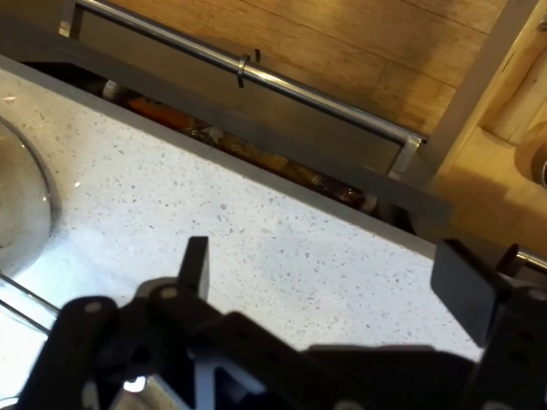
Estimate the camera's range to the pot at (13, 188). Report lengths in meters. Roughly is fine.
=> It's roughly 0.29 meters from the lens.
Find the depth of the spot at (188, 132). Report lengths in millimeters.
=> Its depth is about 352 millimeters.
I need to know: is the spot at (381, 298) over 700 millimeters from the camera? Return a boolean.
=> false
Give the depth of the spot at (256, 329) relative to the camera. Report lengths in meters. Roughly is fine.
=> Estimated at 0.09 meters.
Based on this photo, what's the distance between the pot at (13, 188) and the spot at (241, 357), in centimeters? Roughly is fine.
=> Looks like 28 centimeters.
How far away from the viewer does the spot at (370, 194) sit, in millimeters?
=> The spot at (370, 194) sits about 339 millimeters away.
